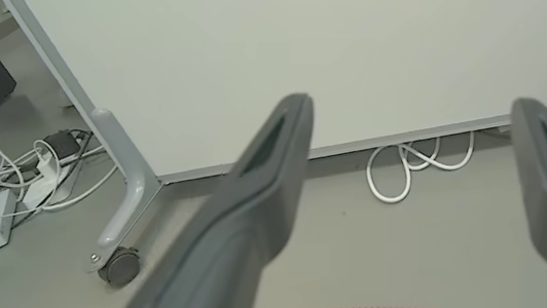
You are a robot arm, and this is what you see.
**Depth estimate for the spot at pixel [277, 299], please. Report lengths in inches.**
around 31 inches

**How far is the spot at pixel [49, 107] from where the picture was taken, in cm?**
around 197 centimeters

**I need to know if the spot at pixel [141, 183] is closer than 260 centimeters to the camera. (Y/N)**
Y

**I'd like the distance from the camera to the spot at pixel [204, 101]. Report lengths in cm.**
around 91 centimeters

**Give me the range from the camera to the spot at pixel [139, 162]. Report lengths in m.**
around 1.05 meters

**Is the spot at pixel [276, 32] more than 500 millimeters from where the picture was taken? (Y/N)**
Y

